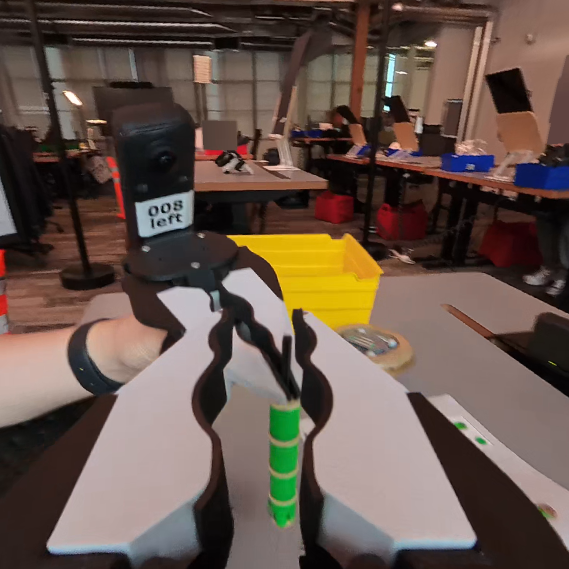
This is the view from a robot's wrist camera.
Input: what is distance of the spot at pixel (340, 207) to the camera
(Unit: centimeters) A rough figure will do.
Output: Roughly 481 centimeters from the viewpoint.
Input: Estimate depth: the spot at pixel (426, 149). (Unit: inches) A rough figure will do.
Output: It's 205 inches away.
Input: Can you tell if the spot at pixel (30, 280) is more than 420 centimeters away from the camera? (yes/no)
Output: No.
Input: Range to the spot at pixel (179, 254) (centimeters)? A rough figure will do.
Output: Around 27 centimeters.
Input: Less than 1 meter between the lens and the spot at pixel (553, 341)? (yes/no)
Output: Yes.
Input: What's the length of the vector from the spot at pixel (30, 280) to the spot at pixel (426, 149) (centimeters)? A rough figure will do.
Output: approx 448 centimeters
